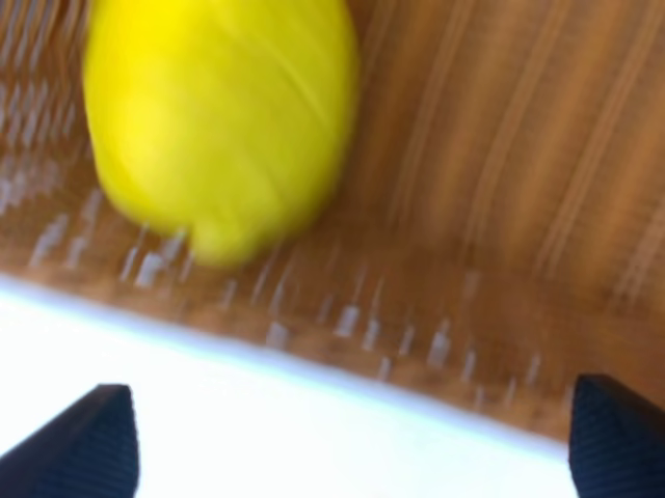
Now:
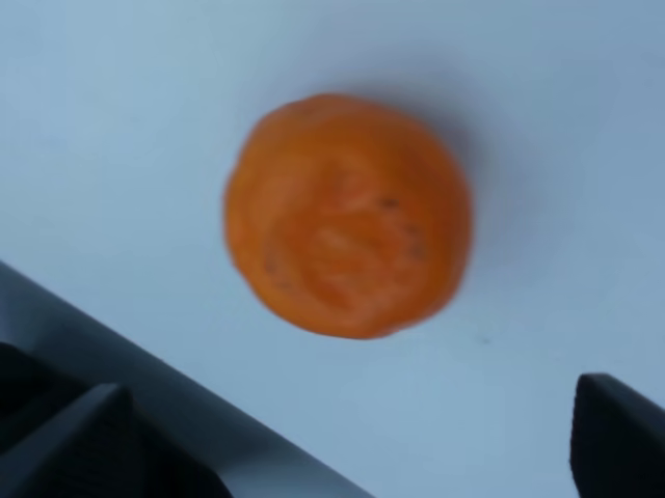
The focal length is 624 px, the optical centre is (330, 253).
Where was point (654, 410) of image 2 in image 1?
on the gripper
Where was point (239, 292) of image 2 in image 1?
out of view
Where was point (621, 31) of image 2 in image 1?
out of view
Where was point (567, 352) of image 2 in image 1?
out of view
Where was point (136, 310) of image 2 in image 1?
out of view
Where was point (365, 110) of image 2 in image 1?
out of view
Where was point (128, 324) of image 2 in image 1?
out of view
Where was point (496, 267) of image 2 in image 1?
out of view
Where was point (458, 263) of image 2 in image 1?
out of view
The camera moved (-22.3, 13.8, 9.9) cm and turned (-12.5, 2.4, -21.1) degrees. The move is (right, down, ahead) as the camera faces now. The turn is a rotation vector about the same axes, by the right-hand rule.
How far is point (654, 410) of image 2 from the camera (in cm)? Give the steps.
Same point in image 1: it moves with the camera, so can't triangulate
Depth by eye: about 10.0 cm
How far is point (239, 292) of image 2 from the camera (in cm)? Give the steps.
Same point in image 1: out of view, so can't triangulate
Depth by eye: about 23.8 cm
